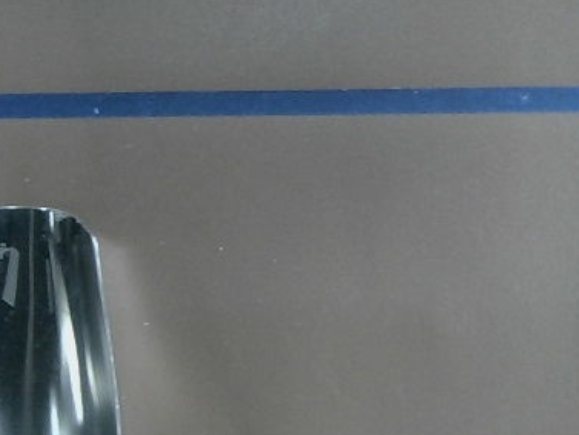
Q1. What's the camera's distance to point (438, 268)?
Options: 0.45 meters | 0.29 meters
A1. 0.29 meters

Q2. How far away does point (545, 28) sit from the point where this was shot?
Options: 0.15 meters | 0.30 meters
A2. 0.30 meters

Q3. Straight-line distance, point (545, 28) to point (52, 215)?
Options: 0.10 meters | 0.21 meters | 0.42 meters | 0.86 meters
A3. 0.21 meters

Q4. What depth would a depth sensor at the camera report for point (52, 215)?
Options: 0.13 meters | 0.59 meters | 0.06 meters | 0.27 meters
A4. 0.27 meters

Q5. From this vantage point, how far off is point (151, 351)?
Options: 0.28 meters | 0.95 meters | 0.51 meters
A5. 0.28 meters

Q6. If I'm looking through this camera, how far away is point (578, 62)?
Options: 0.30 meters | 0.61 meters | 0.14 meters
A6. 0.30 meters

